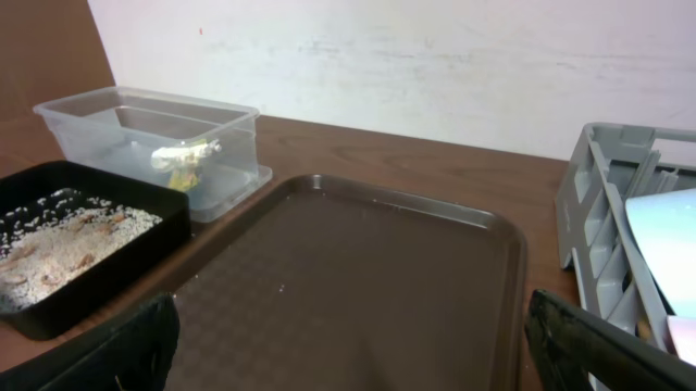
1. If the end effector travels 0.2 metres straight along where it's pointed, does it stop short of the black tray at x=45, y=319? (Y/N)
N
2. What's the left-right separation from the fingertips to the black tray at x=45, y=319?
0.237 metres left
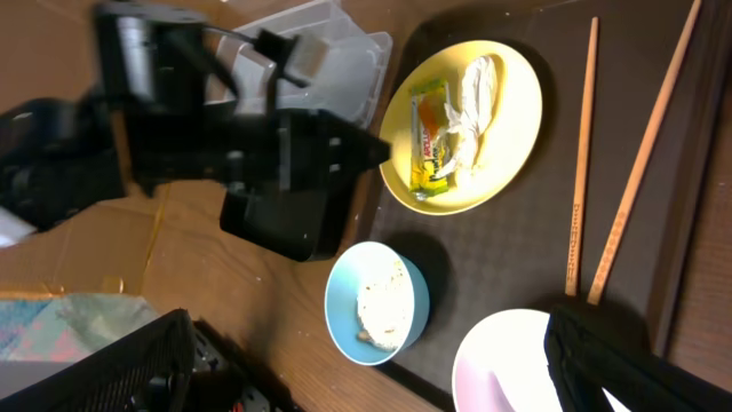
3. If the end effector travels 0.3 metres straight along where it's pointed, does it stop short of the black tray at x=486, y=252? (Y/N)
N
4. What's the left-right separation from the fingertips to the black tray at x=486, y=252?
0.114 metres right
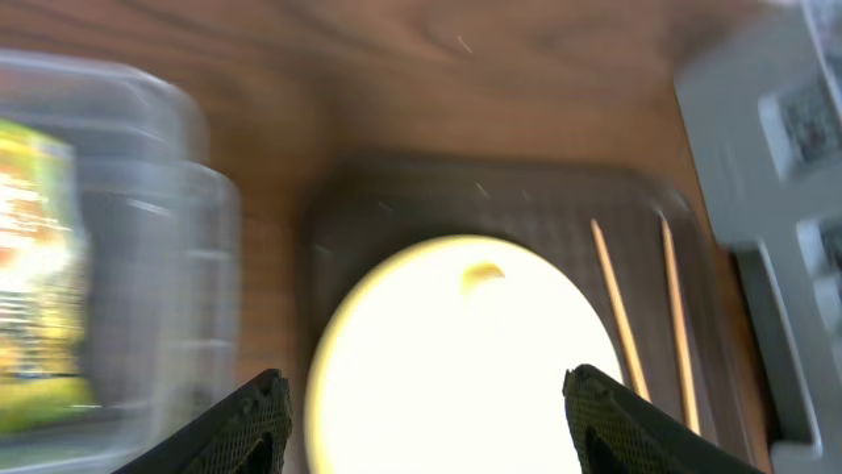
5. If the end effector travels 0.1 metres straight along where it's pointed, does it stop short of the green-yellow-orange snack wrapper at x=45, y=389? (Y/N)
N
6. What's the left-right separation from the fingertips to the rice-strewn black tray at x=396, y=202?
0.017 metres left
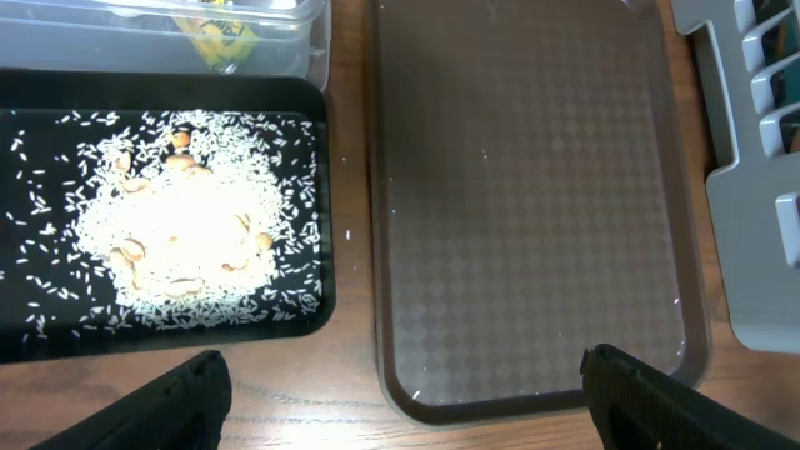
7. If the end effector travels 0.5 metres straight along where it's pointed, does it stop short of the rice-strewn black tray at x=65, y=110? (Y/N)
N
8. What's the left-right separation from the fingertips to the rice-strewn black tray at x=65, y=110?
0.249 metres left
